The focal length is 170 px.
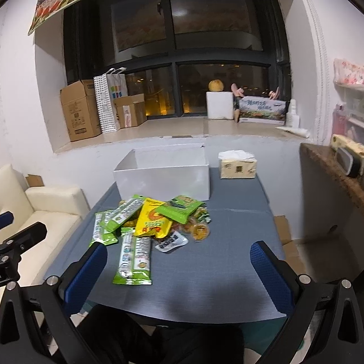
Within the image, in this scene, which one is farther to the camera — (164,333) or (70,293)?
(164,333)

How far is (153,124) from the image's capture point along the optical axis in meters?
1.043

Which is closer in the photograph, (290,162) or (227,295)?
(227,295)

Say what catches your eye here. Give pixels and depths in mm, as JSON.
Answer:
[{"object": "beige tissue pack", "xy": [238, 167], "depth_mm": 599}]

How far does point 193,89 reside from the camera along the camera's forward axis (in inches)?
43.84

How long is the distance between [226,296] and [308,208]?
34.64 inches

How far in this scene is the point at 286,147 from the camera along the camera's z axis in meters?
0.680

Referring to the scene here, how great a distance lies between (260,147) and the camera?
2.309 ft

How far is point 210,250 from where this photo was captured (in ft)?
1.181

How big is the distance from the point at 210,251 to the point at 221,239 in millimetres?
45

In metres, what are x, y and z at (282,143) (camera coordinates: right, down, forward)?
(0.457, -0.179, 0.678)

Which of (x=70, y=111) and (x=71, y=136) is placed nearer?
(x=70, y=111)

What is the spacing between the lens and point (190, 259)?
34.2cm

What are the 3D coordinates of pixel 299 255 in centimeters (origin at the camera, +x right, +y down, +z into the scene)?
(79.5, 47.3, 87.5)

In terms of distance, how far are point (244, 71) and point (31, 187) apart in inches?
74.25

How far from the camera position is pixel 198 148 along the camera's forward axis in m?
0.649

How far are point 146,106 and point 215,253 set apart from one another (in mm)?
1184

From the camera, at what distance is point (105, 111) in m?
0.956
